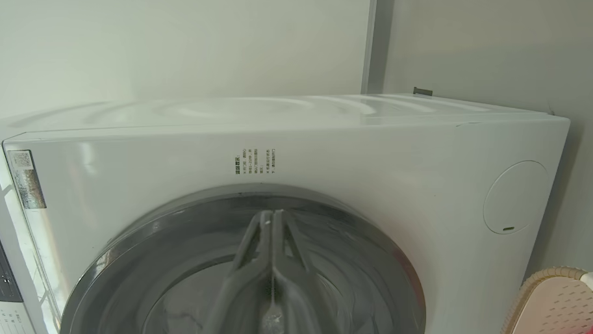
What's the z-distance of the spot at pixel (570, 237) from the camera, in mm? About 477 mm
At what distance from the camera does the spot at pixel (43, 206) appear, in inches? About 13.7 in
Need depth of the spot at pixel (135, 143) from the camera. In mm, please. About 357 mm
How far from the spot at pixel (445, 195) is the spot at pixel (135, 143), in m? About 0.404 m
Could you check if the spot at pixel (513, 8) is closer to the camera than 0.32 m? No
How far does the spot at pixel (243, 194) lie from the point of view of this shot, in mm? About 360 mm
